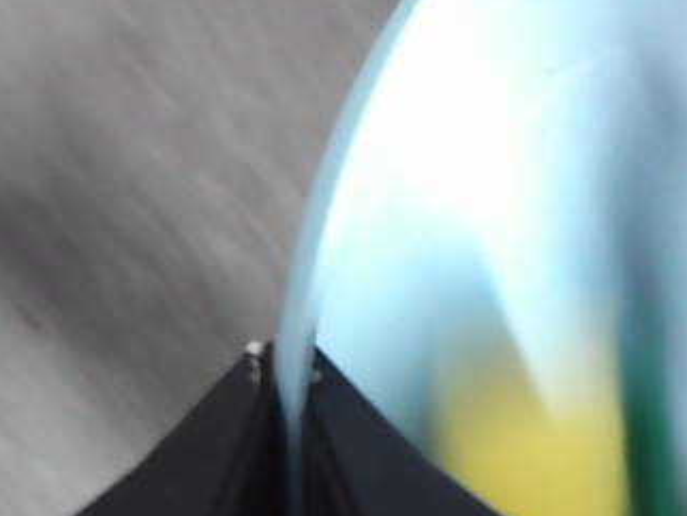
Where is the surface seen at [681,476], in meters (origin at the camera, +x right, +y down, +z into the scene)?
(0.066, 0.042, 0.199)

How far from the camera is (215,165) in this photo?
310 millimetres

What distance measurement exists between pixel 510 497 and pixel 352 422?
3.06 inches

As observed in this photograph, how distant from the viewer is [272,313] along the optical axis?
306mm

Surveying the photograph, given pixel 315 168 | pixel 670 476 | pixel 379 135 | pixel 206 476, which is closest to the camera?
pixel 206 476

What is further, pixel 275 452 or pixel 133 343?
pixel 133 343

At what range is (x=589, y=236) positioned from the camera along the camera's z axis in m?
0.188

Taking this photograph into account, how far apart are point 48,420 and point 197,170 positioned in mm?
89

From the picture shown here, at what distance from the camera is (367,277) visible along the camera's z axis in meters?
0.152

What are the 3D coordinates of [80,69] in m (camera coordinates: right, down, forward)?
(-0.083, -0.060, 0.300)

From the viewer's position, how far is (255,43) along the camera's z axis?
0.328 m

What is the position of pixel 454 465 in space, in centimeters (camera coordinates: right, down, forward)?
(1.8, 3.4, 16.7)

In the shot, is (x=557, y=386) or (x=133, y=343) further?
(x=133, y=343)

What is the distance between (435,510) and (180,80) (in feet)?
0.805

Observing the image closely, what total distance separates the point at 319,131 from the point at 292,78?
0.84 inches

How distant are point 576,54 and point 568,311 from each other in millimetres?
48

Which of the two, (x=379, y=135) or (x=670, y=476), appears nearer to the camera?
(x=379, y=135)

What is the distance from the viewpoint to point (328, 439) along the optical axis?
0.339 feet

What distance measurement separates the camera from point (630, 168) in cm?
19.1

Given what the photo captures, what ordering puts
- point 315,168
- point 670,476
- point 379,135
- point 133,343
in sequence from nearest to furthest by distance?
point 379,135 < point 670,476 < point 133,343 < point 315,168

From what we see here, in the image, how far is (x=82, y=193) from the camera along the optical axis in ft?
0.955

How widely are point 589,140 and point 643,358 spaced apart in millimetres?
45

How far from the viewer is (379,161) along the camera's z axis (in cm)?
15.1
